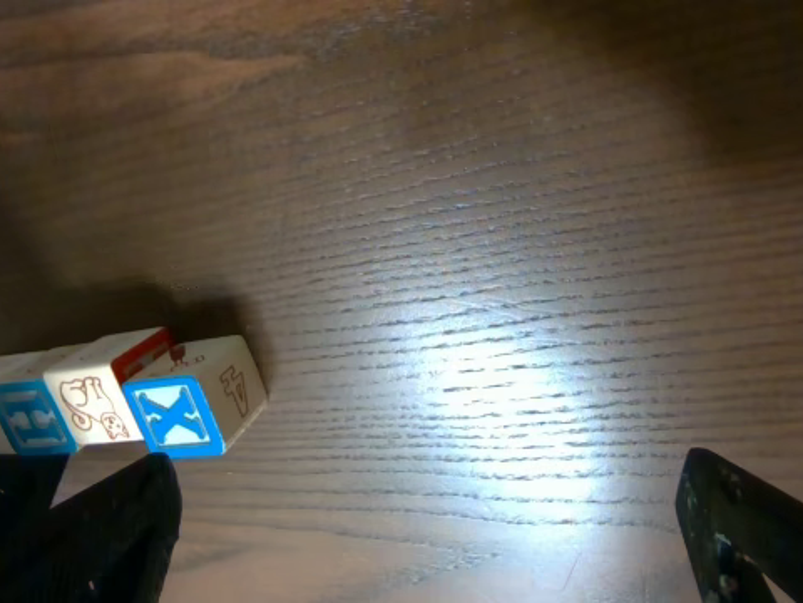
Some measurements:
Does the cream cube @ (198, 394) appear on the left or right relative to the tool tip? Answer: left
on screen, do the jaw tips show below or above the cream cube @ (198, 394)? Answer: below
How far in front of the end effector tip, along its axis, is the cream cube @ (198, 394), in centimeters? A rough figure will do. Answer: 7 cm
